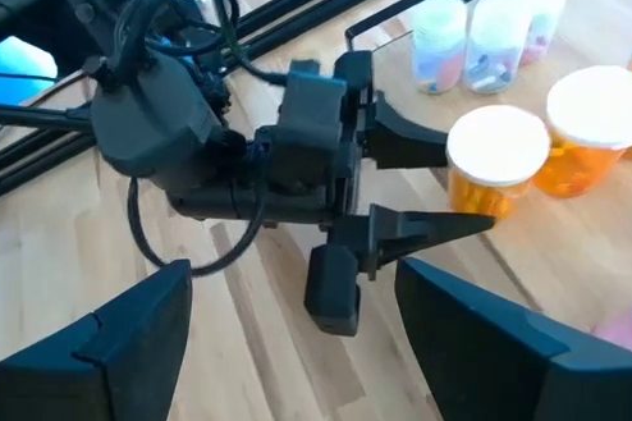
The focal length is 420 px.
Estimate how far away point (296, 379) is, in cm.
38.6
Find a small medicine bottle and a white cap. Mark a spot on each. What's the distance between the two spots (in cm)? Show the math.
Small medicine bottle: pixel (603, 108), depth ≈ 19.9 cm
White cap: pixel (498, 147), depth ≈ 21.0 cm
Offset across the image ≈ 4.8 cm
Depth offset = 21.0 - 19.9 = 1.1 cm
Distance = √(offset across the image² + depth offset²) = √(4.8² + 1.1²) = 4.9 cm
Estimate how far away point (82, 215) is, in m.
0.559
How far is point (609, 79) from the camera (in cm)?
20.3
